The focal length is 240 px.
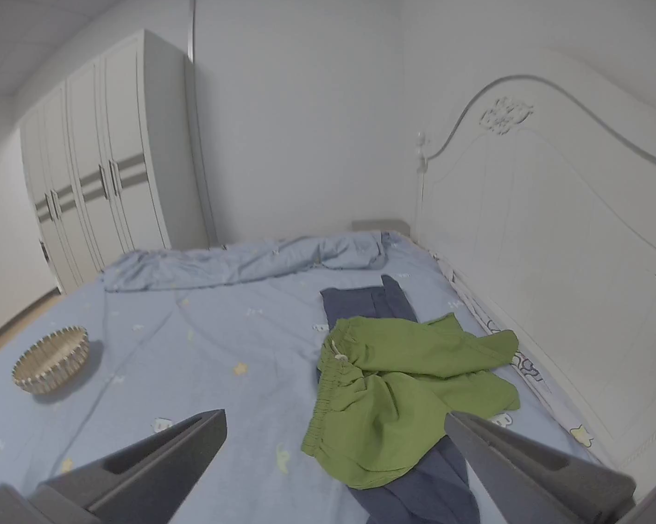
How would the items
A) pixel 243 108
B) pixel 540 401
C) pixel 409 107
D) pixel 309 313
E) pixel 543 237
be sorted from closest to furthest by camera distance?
pixel 540 401 → pixel 543 237 → pixel 309 313 → pixel 409 107 → pixel 243 108

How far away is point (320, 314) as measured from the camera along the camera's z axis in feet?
2.194

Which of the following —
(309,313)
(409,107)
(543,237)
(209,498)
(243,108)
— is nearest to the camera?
(209,498)

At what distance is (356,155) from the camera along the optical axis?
1.696 meters

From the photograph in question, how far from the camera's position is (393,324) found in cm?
49.0

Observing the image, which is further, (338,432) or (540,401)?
(540,401)

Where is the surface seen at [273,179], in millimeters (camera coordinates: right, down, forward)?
(-404, -621, 1762)

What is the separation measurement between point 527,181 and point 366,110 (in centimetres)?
144.4

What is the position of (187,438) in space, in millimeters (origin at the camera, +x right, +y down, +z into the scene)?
(-45, 54, 56)

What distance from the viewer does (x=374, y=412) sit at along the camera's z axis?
11.20 inches

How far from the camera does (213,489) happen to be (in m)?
0.226

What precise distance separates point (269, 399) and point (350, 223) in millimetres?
1598

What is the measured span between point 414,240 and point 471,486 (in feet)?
4.042

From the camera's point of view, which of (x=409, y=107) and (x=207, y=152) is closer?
(x=409, y=107)

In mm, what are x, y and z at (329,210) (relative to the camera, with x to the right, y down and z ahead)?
(12, -391, 1836)

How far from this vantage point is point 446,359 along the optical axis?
404mm

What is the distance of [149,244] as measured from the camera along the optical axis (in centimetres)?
141.4

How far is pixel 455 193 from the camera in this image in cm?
83.0

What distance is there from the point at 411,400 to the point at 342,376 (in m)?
0.115

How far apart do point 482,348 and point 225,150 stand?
1.951 meters

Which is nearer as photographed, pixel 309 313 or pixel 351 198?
pixel 309 313

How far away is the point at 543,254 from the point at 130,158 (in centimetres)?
197.9

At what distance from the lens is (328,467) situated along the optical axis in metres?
0.233
